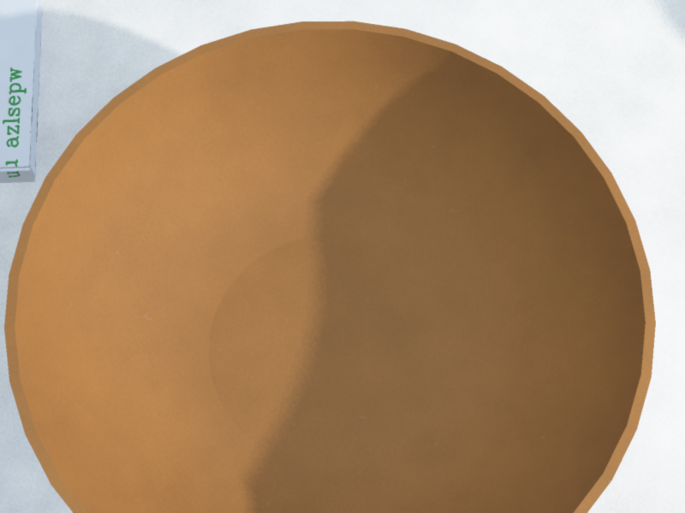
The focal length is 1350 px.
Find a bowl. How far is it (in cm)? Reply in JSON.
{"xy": [330, 289], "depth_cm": 43.8}
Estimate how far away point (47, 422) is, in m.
0.382
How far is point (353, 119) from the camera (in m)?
0.442
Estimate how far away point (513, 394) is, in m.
0.419
